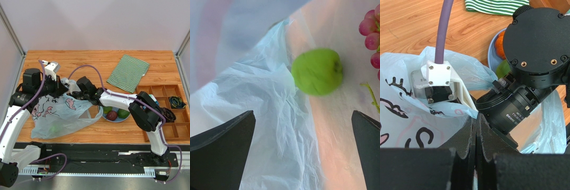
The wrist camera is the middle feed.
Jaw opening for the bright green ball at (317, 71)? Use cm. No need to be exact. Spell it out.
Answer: Seven centimetres.
